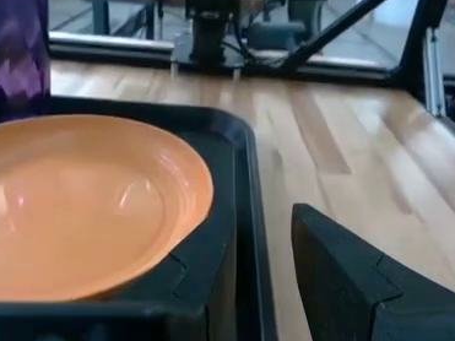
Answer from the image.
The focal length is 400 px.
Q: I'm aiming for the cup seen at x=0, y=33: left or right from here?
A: left
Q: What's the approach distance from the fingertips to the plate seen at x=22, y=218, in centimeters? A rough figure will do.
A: 19 cm
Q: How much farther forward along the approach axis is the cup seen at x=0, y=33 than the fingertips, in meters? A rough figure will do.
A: 0.30 m
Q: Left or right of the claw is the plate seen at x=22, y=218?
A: left
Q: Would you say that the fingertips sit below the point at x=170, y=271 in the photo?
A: no
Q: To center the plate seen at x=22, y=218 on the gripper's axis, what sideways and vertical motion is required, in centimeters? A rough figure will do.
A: left by 18 cm and down by 10 cm
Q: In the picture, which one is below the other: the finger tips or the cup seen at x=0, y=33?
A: the finger tips
